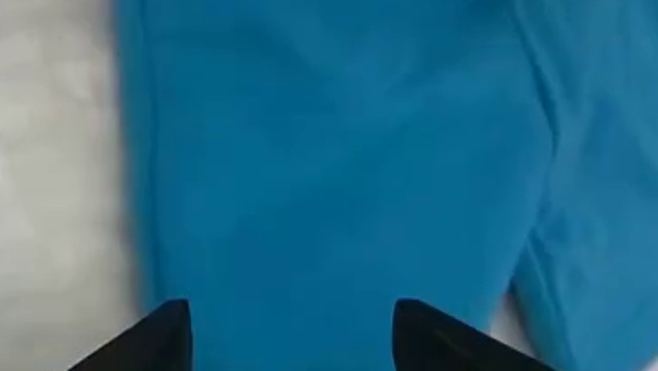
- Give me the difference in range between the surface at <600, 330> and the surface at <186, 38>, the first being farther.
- 10.1 centimeters.
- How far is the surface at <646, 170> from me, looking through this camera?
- 30.2 centimeters.
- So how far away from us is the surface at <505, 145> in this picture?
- 23.2 centimeters.
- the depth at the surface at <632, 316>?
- 28.2 centimeters.
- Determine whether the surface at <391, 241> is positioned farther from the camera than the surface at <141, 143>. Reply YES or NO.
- YES.
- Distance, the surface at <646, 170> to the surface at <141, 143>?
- 25.0 centimeters.
